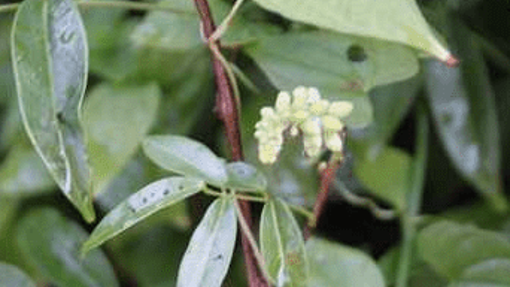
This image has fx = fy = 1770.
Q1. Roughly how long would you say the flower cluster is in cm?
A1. ~2.8 centimetres

